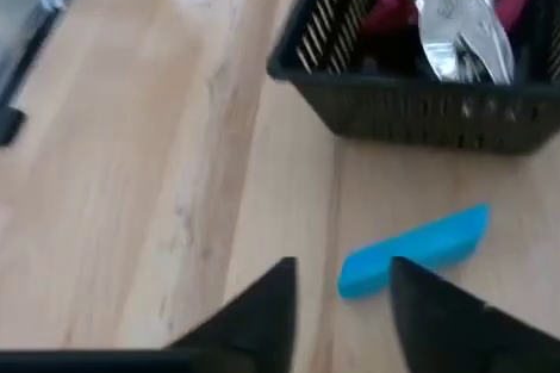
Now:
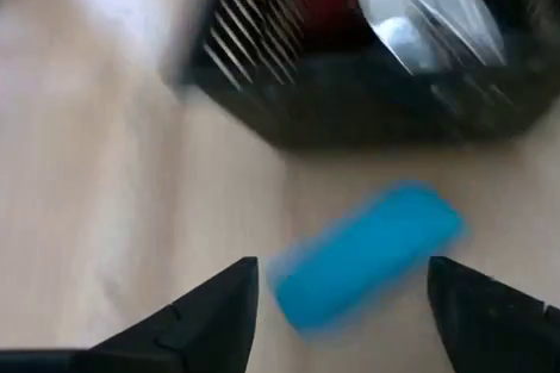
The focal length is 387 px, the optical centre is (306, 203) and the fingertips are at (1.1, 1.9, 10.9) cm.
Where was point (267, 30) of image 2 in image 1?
[338, 36]
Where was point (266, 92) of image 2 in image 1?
[339, 92]
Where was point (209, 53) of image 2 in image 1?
[298, 53]
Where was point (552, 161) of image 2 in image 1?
[548, 177]
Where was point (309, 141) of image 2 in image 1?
[361, 133]
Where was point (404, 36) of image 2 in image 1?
[443, 59]
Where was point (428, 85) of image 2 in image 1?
[461, 105]
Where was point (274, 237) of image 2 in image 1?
[323, 208]
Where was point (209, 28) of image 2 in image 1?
[301, 34]
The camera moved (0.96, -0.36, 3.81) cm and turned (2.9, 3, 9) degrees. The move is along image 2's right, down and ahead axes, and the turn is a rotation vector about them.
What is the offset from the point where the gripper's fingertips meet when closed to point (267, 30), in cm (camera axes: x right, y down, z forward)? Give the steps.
Same point in image 1: (338, 36)
Lens distortion: small
Without the rotation = (338, 36) rotated by (-2.9, -3, -9) degrees = (293, 58)
Shift in y = 58 - 30 = 28 px
Pixels from centre = 58 - 203 = -145 px
Depth = (focal length * move down - pixels from centre * move ahead) / shift = (387 * (-0.36) - (-145) * 3.81) / 28 = (-139.32 - (-552.45)) / 28 = 413.13 / 28 = 14.8 cm
Right of the camera = (x - centre x) * depth / focal length = (267 - 306) * 14.8 / 387 = -1.5 cm
Down from the camera = (y - centre y) * depth / focal length = (30 - 203) * 14.8 / 387 = -6.6 cm
From the fingertips = (right, down, depth) - fingertips = (-1.5, -6.6, 14.8) - (1.1, 1.9, 10.9) = (-2.6, -8.5, 3.9) cm
Is that point where the fingertips would close? no
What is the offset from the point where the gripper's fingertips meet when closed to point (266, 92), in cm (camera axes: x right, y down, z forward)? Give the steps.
Same point in image 1: (339, 92)
Lens distortion: small
Without the rotation = (339, 92) rotated by (-2.9, -3, -9) degrees = (302, 111)
Shift in x = 302 - 266 = 36 px
Pixels from centre = 302 - 306 = -4 px
Depth = (focal length * move right - pixels from centre * move ahead) / shift = (387 * 0.96 - (-4) * 3.81) / 36 = (371.52 - (-15.24)) / 36 = 386.76 / 36 = 10.7 cm
Right of the camera = (x - centre x) * depth / focal length = (266 - 306) * 10.7 / 387 = -1.1 cm
Down from the camera = (y - centre y) * depth / focal length = (92 - 203) * 10.7 / 387 = -3.1 cm
From the fingertips = (right, down, depth) - fingertips = (-1.1, -3.1, 10.7) - (1.1, 1.9, 10.9) = (-2.2, -5.0, -0.2) cm
Is that point where the fingertips would close? no
